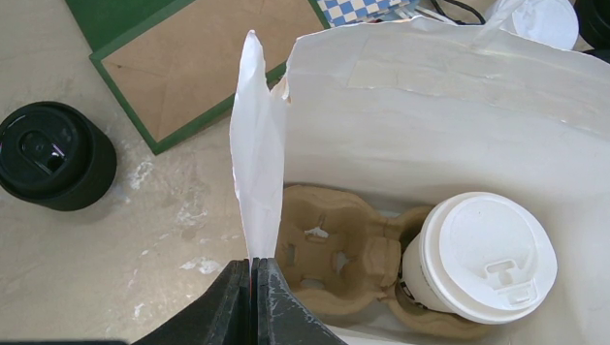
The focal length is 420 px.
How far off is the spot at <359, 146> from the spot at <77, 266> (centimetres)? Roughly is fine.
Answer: Close to 28 centimetres.
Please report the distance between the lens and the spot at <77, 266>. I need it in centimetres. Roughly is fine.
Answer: Roughly 36 centimetres.
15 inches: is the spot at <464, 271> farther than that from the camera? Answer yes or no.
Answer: No
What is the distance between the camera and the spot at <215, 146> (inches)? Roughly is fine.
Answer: 16 inches.
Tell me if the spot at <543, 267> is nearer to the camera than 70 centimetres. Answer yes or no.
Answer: Yes
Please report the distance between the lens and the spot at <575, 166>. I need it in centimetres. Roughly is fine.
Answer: It's 26 centimetres away.
